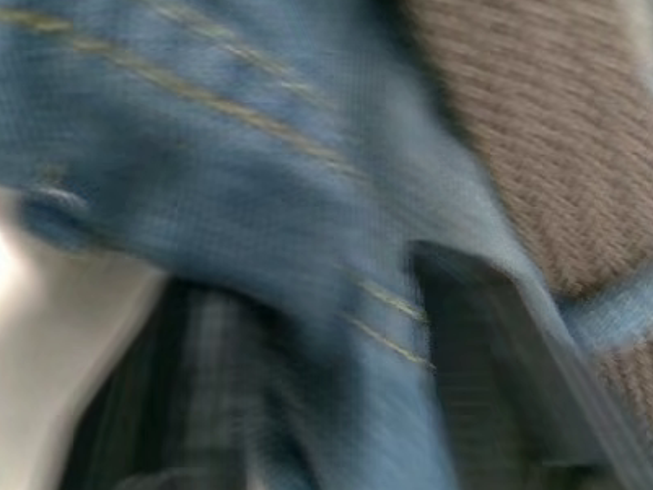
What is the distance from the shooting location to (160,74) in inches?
2.59

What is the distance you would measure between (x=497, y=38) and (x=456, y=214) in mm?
27

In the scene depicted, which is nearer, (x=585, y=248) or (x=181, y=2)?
(x=181, y=2)

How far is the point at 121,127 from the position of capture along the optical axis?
6.6cm

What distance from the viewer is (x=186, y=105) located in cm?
6.7

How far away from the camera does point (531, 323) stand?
0.240 feet

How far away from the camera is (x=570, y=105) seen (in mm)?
100

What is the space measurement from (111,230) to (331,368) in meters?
0.03

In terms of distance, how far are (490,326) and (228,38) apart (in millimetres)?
44

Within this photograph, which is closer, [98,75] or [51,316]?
[98,75]

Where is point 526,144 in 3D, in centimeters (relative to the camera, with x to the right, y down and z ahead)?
(3.1, -1.6, 10.1)

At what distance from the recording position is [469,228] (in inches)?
4.07

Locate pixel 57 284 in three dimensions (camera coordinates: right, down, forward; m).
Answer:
(-0.037, 0.005, 0.084)

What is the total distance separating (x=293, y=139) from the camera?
74 mm

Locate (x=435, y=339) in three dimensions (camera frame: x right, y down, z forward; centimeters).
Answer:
(1.3, 1.1, 7.7)

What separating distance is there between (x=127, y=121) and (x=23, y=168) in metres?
0.01

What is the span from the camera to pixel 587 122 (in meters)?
0.10

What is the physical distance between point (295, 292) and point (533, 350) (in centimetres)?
2.7

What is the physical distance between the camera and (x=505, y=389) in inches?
2.63

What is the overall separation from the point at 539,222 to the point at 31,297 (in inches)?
3.15

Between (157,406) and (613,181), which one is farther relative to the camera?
(613,181)
